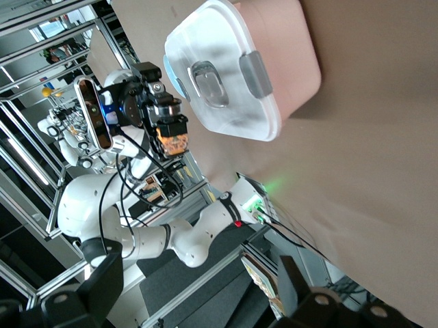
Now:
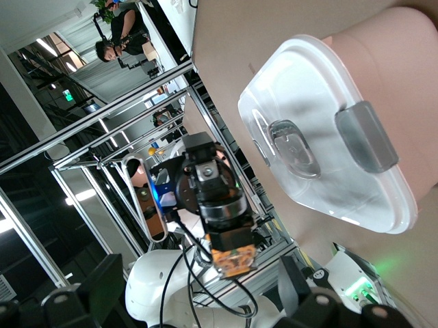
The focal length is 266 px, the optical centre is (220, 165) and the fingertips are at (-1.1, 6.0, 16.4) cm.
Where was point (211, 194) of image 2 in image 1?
[162, 100]
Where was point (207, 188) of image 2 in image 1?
[158, 96]
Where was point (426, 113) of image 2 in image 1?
[291, 63]
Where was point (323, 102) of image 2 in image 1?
[232, 49]
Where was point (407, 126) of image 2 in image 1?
[280, 70]
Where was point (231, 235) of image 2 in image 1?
[174, 126]
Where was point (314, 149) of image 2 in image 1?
[225, 84]
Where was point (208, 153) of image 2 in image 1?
[156, 75]
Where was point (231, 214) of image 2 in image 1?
[174, 113]
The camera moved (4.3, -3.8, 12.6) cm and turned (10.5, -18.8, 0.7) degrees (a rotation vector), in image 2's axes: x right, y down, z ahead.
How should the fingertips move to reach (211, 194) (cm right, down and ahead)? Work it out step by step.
Same point in image 1: (162, 100)
Lens distortion: small
Corrected for the turn = (162, 100) rotated by (-10.5, 18.8, -0.7) degrees = (250, 151)
Disparity in y = 151 − 194 = -43 px
Pixels from centre = 151 − 165 = -14 px
Depth = (focal length × move down − pixels from centre × move ahead) / disparity = (266 × (-3.8) − (-14) × 12.6) / (-43) = (-1010.8 − (-176.4)) / (-43) = -834.4 / (-43) = 19.4 cm
Right of the camera = (x − centre x) × depth / focal length = (211 − 220) × 19.4 / 266 = -0.7 cm
Down from the camera = (y − centre y) × depth / focal length = (194 − 165) × 19.4 / 266 = 2.1 cm
From the fingertips = (right, down, depth) − fingertips = (-0.7, 2.1, 19.4) − (-1.1, 6.0, 16.4) = (0.4, -3.9, 3.0) cm
Would closing now pinch that exact spot? no
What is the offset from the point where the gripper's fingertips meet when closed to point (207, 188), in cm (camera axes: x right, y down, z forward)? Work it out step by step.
Same point in image 1: (158, 96)
Lens distortion: small
Corrected for the turn = (158, 96) rotated by (-10.5, 18.8, -0.7) degrees = (247, 148)
Disparity in x = 247 − 207 = 40 px
Pixels from centre = 247 − 220 = 27 px
Depth = (focal length × move right − pixels from centre × move ahead) / disparity = (266 × 4.3 − 27 × 12.6) / 40 = (1143.8 − 340.2) / 40 = 803.6 / 40 = 20.1 cm
Right of the camera = (x − centre x) × depth / focal length = (207 − 220) × 20.1 / 266 = -1.0 cm
Down from the camera = (y − centre y) × depth / focal length = (188 − 165) × 20.1 / 266 = 1.7 cm
From the fingertips = (right, down, depth) − fingertips = (-1.0, 1.7, 20.1) − (-1.1, 6.0, 16.4) = (0.1, -4.3, 3.7) cm
Would closing now pinch that exact spot? no
